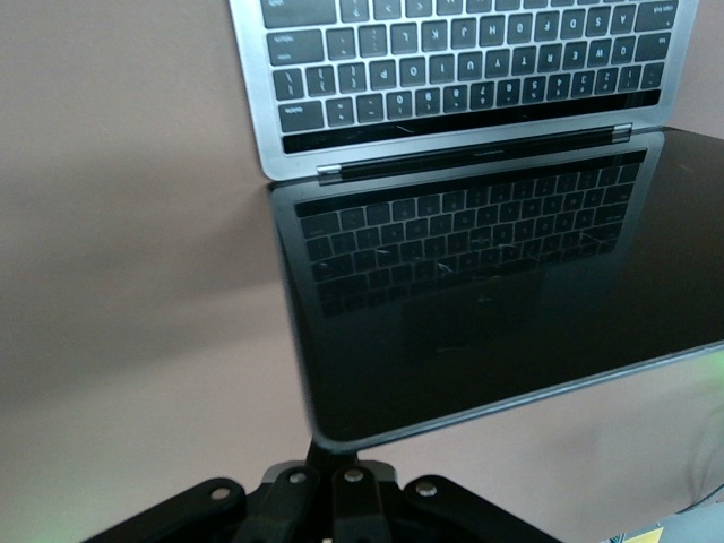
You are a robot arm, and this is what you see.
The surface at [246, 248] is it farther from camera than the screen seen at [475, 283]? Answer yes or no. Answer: yes
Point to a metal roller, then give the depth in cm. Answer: not in view
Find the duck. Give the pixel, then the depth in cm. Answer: can't see any duck
